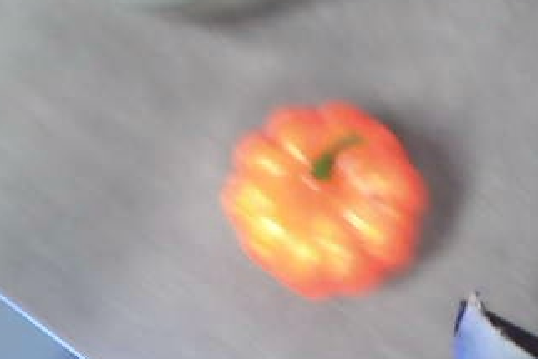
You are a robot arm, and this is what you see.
The orange pumpkin at <324, 194> is at a depth of 29.6 cm.
The orange pumpkin at <324, 194> has a width of 7.5 cm.
